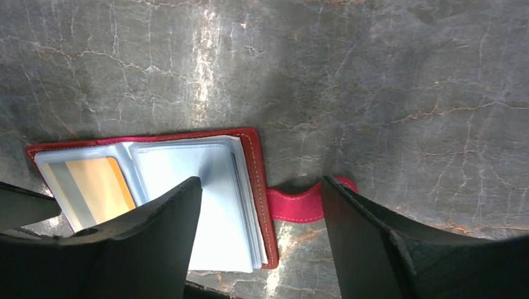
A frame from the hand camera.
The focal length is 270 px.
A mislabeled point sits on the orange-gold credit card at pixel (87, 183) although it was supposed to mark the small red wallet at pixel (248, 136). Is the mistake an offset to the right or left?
left

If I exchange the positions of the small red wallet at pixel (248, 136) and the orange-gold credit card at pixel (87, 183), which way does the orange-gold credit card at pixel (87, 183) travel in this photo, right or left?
right

